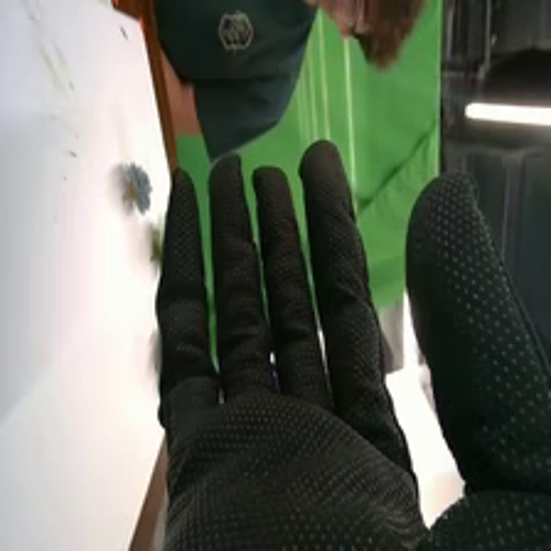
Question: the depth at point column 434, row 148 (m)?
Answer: 1.449 m.

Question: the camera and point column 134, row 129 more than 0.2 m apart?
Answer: Yes.

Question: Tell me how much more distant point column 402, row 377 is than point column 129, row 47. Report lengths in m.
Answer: 3.141 m.

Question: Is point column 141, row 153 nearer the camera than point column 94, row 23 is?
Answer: No.

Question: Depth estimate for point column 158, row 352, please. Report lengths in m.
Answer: 0.361 m.

